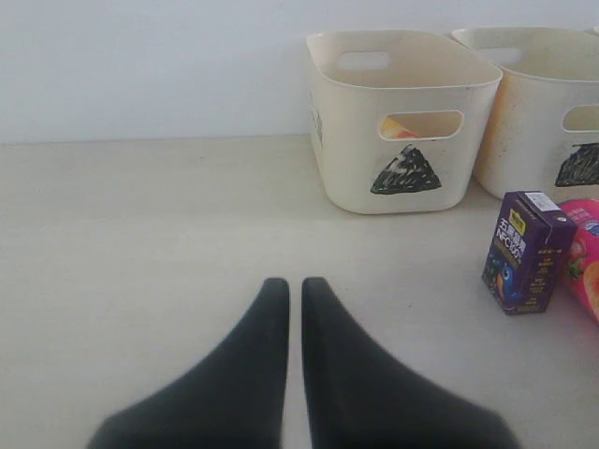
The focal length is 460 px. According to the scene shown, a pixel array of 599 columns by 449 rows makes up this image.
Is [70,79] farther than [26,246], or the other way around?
[70,79]

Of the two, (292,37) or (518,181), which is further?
(292,37)

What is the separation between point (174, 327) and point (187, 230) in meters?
0.14

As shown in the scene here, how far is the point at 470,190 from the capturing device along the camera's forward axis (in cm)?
54.7

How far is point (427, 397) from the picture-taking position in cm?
6.3

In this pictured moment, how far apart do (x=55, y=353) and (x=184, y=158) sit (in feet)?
1.09

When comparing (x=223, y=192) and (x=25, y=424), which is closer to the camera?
(x=25, y=424)

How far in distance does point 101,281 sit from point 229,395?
39.3 cm

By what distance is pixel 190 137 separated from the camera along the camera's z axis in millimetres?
689

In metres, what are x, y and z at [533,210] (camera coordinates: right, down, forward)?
(0.176, 0.005, 0.345)

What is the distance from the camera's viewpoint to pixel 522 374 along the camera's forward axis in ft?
1.07

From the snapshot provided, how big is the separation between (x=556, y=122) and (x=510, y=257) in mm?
171

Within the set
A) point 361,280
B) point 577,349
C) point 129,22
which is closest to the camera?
point 577,349

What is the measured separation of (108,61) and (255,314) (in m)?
0.62

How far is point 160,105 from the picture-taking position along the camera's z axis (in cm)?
65.8

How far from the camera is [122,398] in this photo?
314 mm

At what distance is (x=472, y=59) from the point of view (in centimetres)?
51.7

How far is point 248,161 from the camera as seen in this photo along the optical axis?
0.62m

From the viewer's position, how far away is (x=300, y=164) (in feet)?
2.01

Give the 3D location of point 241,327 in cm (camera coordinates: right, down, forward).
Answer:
(-1.1, 2.4, 8.9)

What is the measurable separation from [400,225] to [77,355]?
0.32m

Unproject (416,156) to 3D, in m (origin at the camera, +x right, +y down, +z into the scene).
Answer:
(0.118, -0.046, 0.453)

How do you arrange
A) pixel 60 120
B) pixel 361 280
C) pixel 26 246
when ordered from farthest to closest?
pixel 60 120, pixel 26 246, pixel 361 280
